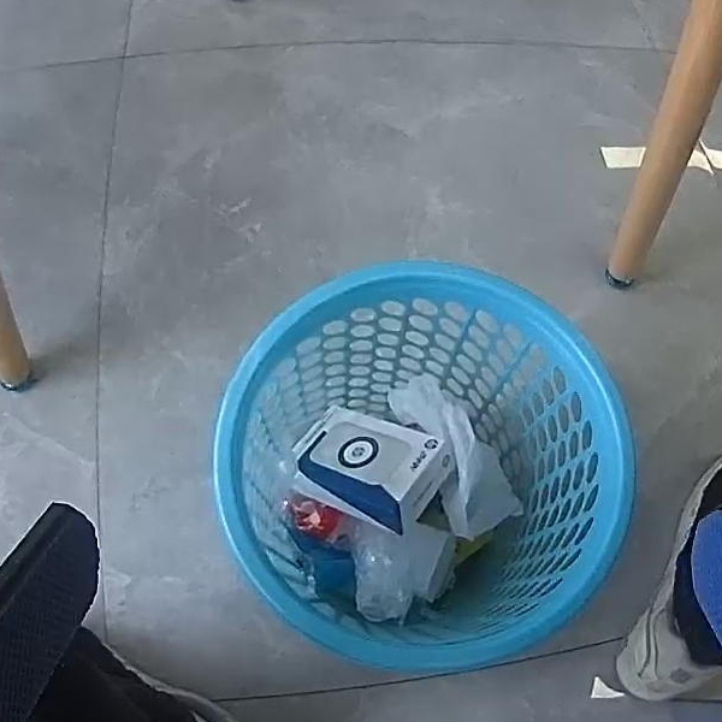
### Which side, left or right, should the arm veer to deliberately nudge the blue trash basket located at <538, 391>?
right

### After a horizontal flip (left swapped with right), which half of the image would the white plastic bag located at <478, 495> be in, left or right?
left

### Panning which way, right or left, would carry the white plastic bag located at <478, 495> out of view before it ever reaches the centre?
left

